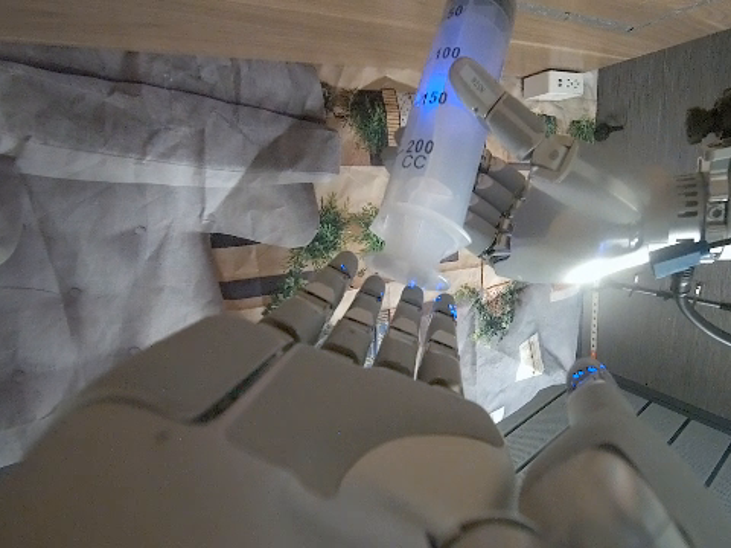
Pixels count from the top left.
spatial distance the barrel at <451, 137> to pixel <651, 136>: 199.3 cm.
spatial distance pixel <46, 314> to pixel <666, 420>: 254.1 cm.
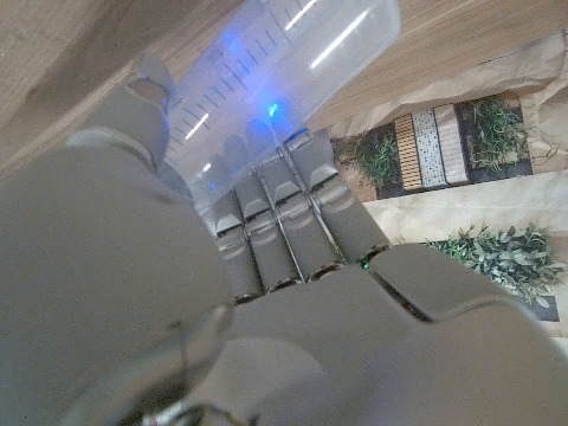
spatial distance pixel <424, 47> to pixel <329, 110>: 15.3 cm.
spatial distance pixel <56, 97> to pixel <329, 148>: 40.6 cm.
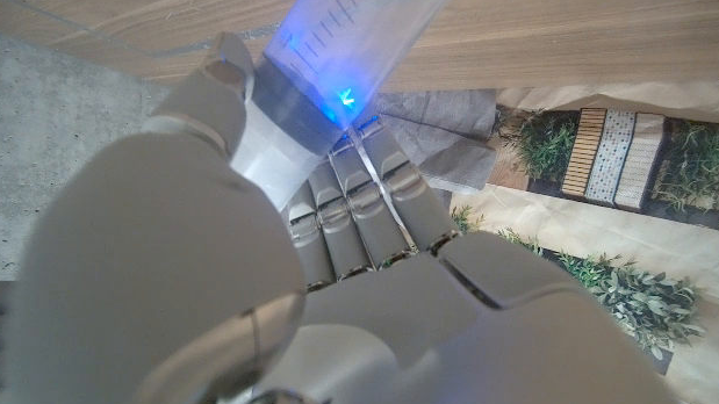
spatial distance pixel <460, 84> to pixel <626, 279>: 35.6 cm.
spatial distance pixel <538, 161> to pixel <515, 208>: 7.3 cm.
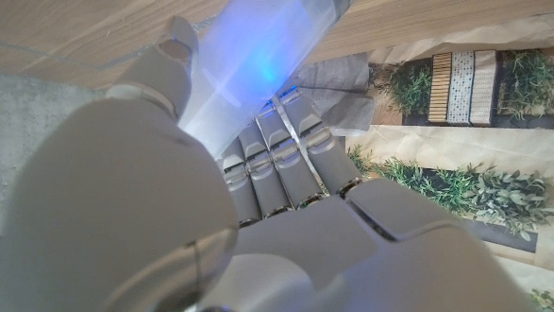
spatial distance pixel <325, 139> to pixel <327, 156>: 1.0 cm.
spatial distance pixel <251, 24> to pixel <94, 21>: 36.8 cm.
